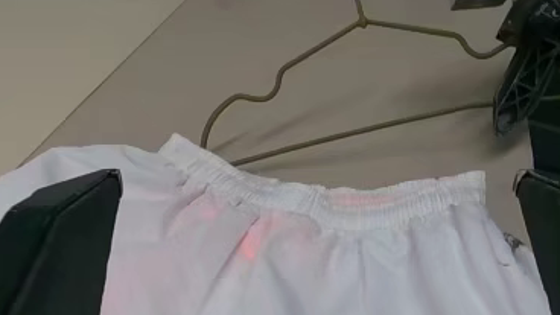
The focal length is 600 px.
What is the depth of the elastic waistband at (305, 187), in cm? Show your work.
Physical size ~ 17.4 cm
Endpoints: (185, 173), (451, 206)
Size in pixels = sqrt((451 - 185)**2 + (206 - 173)**2) = 268 px
Distance = focal length * physical size / size in pixels = 600 * 17.4 / 268 = 39.0 cm
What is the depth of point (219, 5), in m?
0.72
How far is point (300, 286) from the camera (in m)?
0.33
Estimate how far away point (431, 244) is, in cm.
34.6
